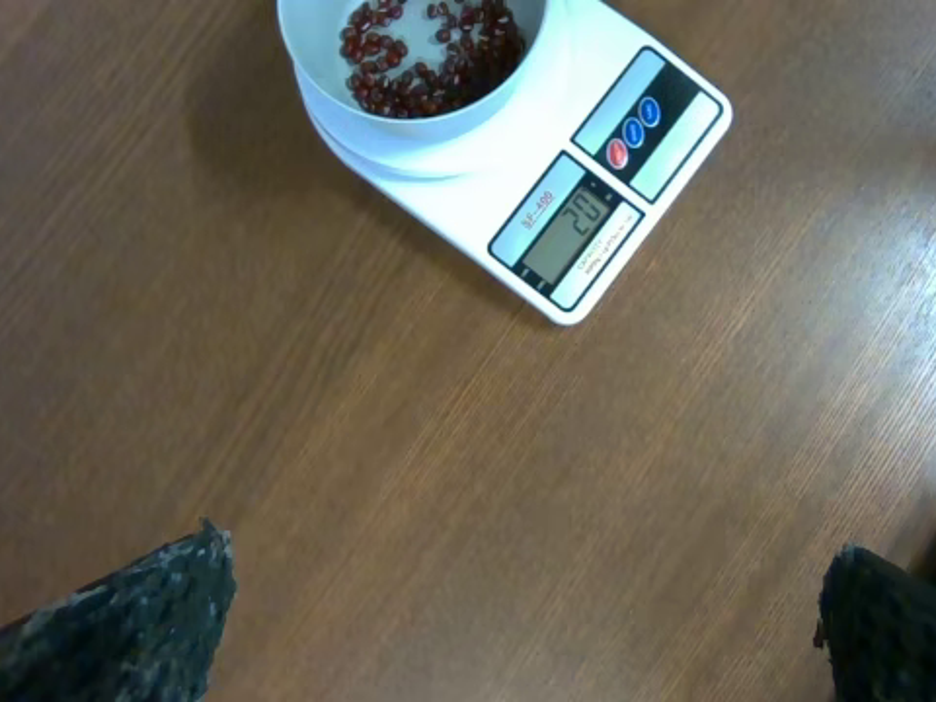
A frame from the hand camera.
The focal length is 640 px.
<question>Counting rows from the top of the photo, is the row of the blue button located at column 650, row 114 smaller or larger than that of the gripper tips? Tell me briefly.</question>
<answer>The row number is smaller for the blue button located at column 650, row 114.</answer>
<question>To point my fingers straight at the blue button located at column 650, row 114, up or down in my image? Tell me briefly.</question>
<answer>Up.</answer>
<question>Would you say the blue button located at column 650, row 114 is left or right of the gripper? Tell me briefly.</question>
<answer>Should be right.</answer>
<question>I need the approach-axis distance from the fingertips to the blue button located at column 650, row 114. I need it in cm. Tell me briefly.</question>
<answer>Approx. 28.9 centimeters.</answer>
